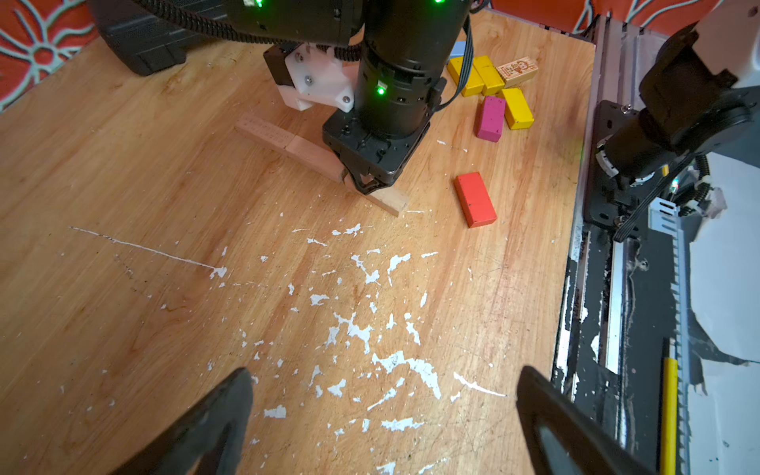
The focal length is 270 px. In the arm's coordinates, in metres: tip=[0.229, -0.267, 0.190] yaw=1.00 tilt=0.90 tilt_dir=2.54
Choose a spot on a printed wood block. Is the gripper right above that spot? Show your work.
Printed wood block: pixel (515, 71)
Spot straight below the gripper: (378, 367)
Gap right in the image ≈ 0.201 m
Gap up in the image ≈ 0.370 m
Image right, in the arm's axes = (cos(yaw), sin(yaw)) = (cos(1.00), sin(1.00)) = (0.540, 0.841)
Image up, in the arm's axes = (-sin(yaw), cos(yaw)) = (-0.841, 0.540)
Move = gap right * image right + gap up * image up = 0.201 * (0.540, 0.841) + 0.370 * (-0.841, 0.540) = (-0.203, 0.369) m
Goal = tip + move = (0.229, -0.267) + (-0.203, 0.369) = (0.026, 0.102) m
Length of the move = sqrt((-0.203)^2 + 0.369^2) = 0.421 m
Lined up (within 0.02 m)? 0.421 >= 0.02, so no
